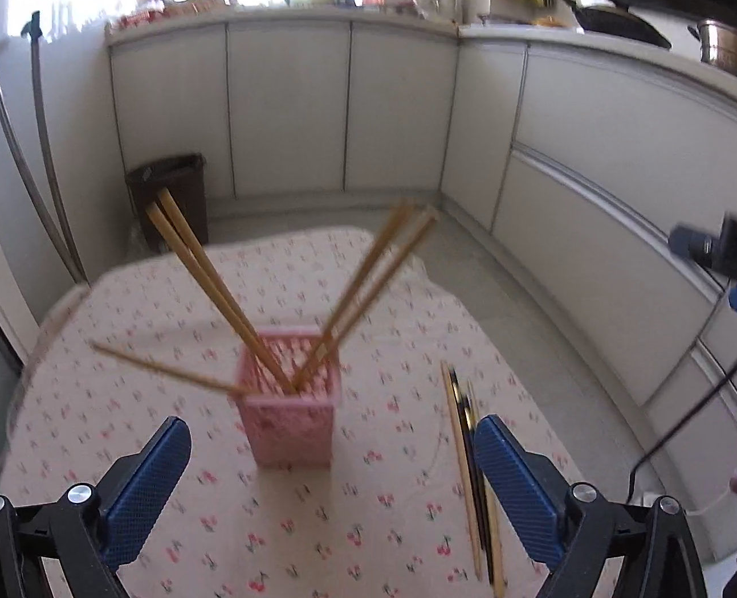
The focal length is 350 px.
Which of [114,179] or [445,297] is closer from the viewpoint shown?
[445,297]

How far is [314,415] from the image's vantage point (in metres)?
0.227

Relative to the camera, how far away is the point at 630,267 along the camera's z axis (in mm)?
596

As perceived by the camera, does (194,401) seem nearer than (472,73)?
Yes

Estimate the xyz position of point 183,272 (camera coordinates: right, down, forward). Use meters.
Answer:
(-0.279, -0.044, 0.483)

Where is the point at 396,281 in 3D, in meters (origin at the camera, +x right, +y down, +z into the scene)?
(0.040, -0.026, 0.505)

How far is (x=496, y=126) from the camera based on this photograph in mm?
956

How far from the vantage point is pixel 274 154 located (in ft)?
3.634

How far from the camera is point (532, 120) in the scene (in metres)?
0.802

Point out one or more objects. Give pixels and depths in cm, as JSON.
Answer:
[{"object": "pink slotted holder", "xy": [288, 406], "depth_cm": 21.7}, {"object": "cherry-print cloth", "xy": [232, 565], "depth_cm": 19.6}]

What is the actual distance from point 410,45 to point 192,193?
0.873 m

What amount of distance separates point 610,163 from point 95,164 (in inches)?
51.83

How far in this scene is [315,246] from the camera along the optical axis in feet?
1.852

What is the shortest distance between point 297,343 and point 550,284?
31.60 inches

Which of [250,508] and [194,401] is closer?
[250,508]

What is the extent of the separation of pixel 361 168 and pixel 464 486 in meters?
1.169

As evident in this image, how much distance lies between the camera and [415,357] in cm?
39.9

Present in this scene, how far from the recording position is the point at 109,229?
0.831m
